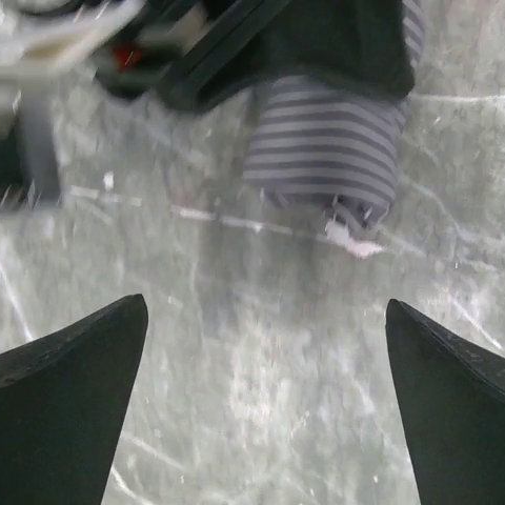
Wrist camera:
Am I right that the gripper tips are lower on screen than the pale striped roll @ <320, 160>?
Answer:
Yes.
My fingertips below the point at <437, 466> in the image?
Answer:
No.
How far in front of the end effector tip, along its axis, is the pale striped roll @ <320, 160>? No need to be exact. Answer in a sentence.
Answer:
In the pointing direction, the distance still to close between the jaws and the pale striped roll @ <320, 160> is 6 centimeters.
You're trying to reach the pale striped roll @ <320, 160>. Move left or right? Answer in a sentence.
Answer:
Aligning the TCP with the pale striped roll @ <320, 160> requires a shift to the right.
